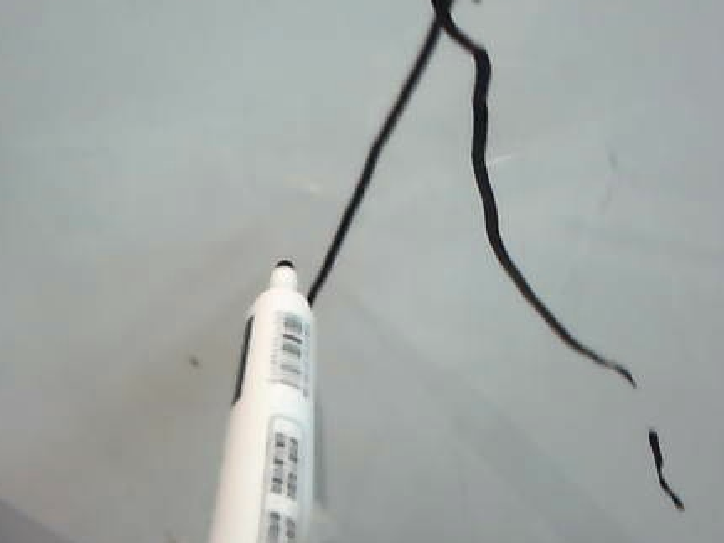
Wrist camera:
- Say whether the point at (146, 114) is located less than 110 mm from the camera that shot this. (Y/N)
- N
- Guess how far the point at (201, 446) is from the lens. Report lengths in millimeters.
- 258 mm
- How far off is the point at (553, 247) from whoever took this picture? Report lengths in millimeters.
- 162 mm
- whats closer to the camera the point at (540, 66) or the point at (121, 27)
- the point at (540, 66)
